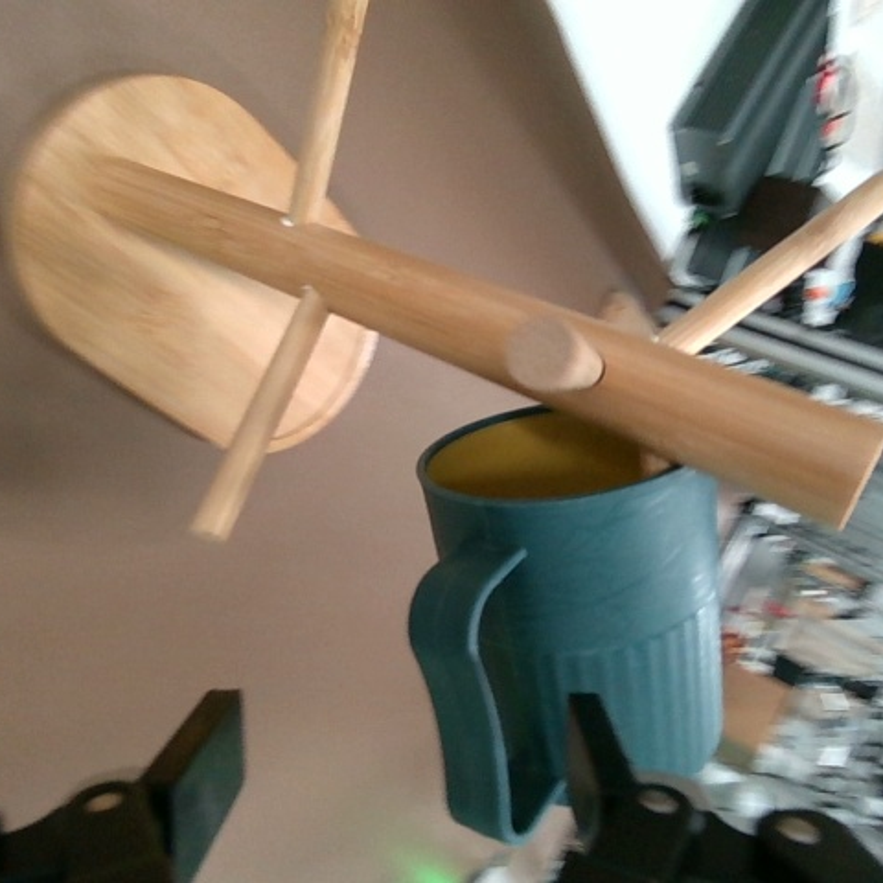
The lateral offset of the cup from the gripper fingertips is 3.8 cm right.
